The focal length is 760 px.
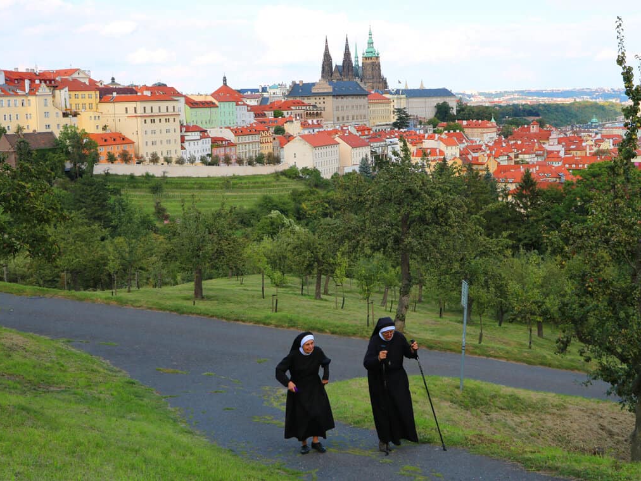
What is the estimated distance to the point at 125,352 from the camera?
19.1 meters

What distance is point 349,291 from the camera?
130ft

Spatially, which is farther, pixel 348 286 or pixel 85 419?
pixel 348 286

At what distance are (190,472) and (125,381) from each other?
7.05 meters

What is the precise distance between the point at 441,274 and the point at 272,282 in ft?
41.2

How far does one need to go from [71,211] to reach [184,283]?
18.3 meters

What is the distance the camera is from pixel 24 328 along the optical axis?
21.6m

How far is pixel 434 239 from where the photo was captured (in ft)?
69.3

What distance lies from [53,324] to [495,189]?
5922 cm

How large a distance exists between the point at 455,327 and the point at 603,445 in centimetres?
1505

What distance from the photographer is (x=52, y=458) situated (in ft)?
30.2

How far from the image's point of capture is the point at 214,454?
10.3 metres

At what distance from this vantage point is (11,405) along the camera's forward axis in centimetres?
1174

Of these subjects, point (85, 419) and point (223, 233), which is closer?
point (85, 419)

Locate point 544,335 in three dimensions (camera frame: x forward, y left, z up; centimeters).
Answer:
(3421, -1021, -433)

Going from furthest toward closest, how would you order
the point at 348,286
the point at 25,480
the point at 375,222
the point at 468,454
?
the point at 348,286 → the point at 375,222 → the point at 468,454 → the point at 25,480

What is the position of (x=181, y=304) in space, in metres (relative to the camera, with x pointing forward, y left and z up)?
(25.88, 4.70, -2.17)

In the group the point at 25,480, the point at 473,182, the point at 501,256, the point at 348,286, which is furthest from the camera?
the point at 473,182

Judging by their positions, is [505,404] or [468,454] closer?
[468,454]

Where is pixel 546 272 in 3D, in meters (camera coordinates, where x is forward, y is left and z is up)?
(34.30, -10.35, -1.48)

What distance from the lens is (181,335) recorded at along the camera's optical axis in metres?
21.3

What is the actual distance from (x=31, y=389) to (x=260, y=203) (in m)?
66.0

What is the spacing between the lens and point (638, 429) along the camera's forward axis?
43.2 ft
